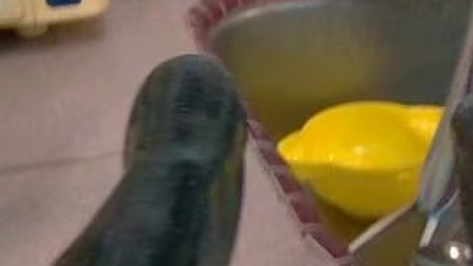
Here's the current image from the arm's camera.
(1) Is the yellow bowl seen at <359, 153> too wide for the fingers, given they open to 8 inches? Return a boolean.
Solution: False
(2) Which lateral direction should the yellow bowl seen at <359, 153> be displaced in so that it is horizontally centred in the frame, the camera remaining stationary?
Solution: left
